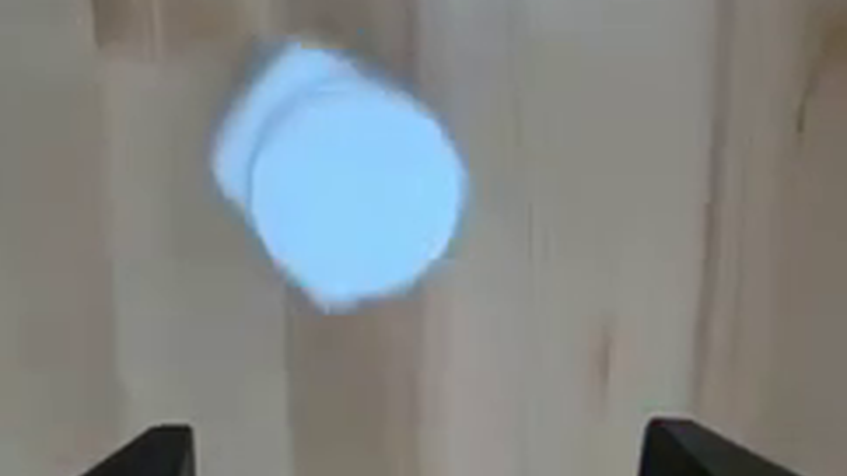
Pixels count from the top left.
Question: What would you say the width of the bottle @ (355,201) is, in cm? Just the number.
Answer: 5.1

